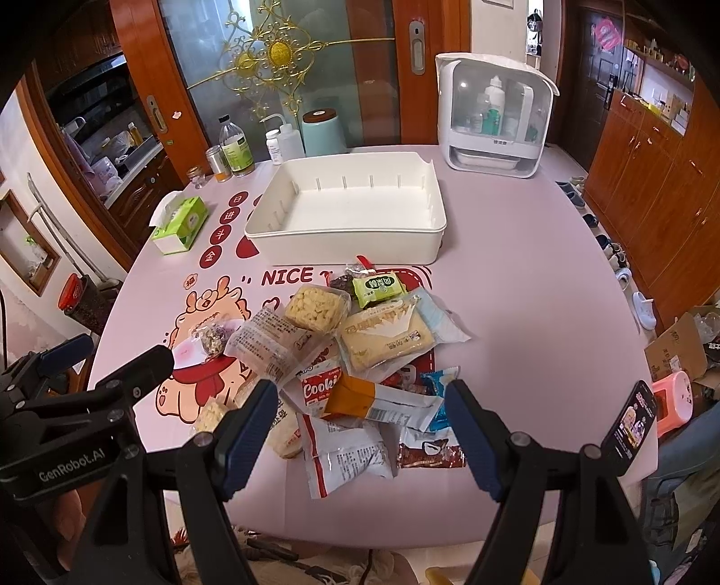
Q: What's the depth to the surface at (332, 148)?
A. 24.4 inches B. 40.0 inches C. 107.3 inches D. 65.5 inches
A: A.
Q: How far is the surface at (488, 227) from the surface at (303, 380)?
A. 16.8 inches B. 28.4 inches
A: A.
Q: Work out how far the surface at (488, 227) is from the camera's viewpoint.
A. 2.2 inches B. 18.6 inches C. 4.4 inches D. 9.1 inches
A: B.
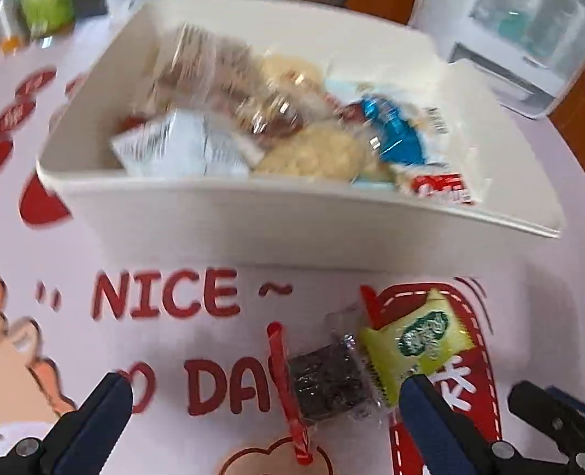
Q: What's the depth to the surface at (112, 181)?
A. 9.8 inches B. 4.9 inches C. 6.9 inches
A: B.
Q: How far is the white bin @ (319, 209) from the surface at (94, 140)?
A. 2.8 inches B. 5.6 inches
A: B.
Q: Work out how far the white bin @ (319, 209) is from the camera's viewpoint.
A. 6.0 inches B. 2.1 inches C. 3.6 inches D. 10.1 inches
A: A.
